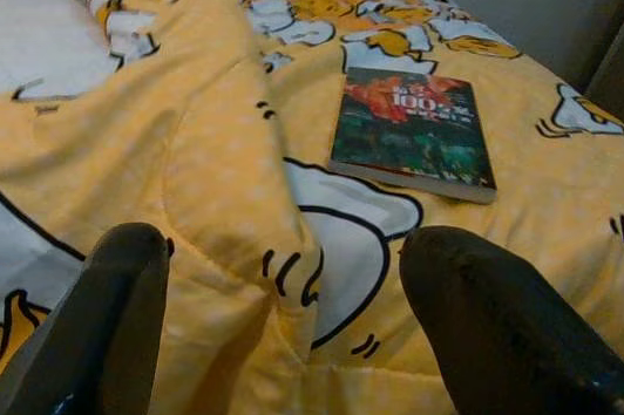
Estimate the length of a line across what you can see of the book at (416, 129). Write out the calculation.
Physical span ≈ 13.6 cm
Edge pixels: (339, 114), (484, 144)
Apparent span = √((484 − 339)² + (144 − 114)²) = 148 px
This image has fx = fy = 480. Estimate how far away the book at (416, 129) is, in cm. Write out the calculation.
Depth = focal length × physical span ÷ apparent span = 480 × 13.6 ÷ 148 = 44.1 cm
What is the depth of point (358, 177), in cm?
39.9
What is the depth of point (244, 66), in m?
0.42
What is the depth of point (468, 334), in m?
0.08
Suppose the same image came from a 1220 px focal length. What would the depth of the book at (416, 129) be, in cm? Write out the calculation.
Depth = focal length × physical span ÷ apparent span = 1220 × 13.6 ÷ 148 = 112.1 cm
